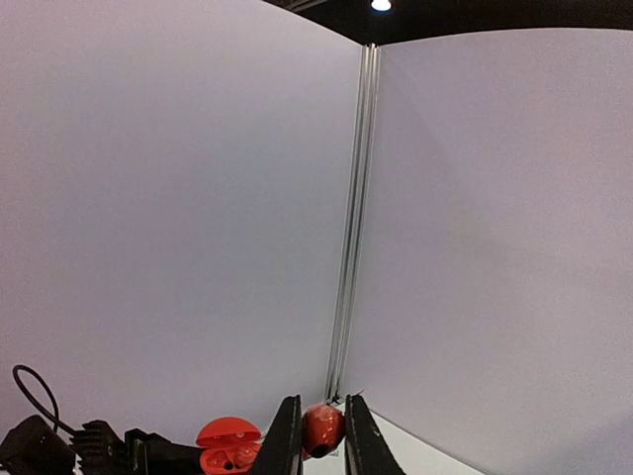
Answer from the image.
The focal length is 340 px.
Is it the case that the spot at pixel [166, 145] is closer to the camera than the spot at pixel [313, 24]? yes
The spot at pixel [468, 13] is how far from the camera? 211.0 centimeters from the camera.
Give the depth of the spot at pixel [352, 373] relative to the camera. The camera is 87.1 centimeters from the spot at pixel [352, 373].
distance camera the spot at pixel [535, 121] Roughly 48.9 centimeters from the viewpoint.
How far off is the spot at pixel [48, 296] from whoever took this picture? Depth: 39.0 centimeters.
